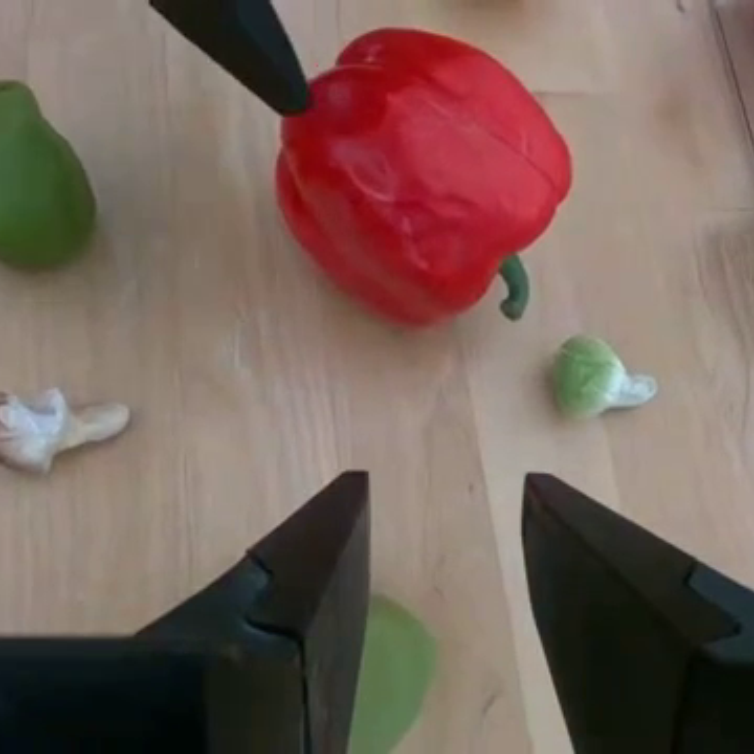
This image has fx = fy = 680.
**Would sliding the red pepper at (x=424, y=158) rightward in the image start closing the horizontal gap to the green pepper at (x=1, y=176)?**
no

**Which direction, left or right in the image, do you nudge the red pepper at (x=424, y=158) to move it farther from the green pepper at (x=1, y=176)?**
right

